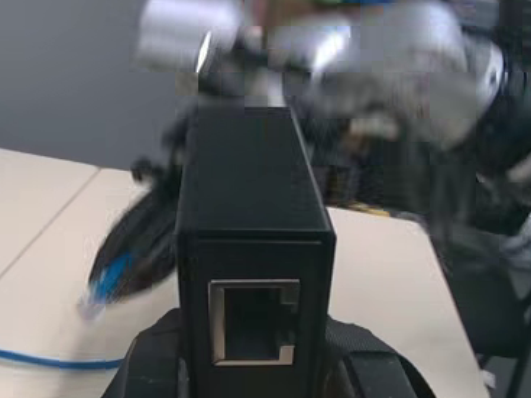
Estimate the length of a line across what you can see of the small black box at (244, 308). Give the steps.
Actual size ~ 2.0 cm
Edge pixels: (181, 308), (326, 308)
Size in pixels = 326 - 181 = 145 px
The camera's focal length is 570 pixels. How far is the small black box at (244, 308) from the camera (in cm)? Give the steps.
Depth = focal length * actual size / size in pixels = 570 * 2.0 / 145 = 7.9 cm
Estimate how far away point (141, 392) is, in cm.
7.1
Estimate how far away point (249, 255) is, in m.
0.07
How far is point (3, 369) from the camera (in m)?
0.39
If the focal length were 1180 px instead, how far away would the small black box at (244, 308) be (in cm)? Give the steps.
Depth = focal length * actual size / size in pixels = 1180 * 2.0 / 145 = 16.3 cm
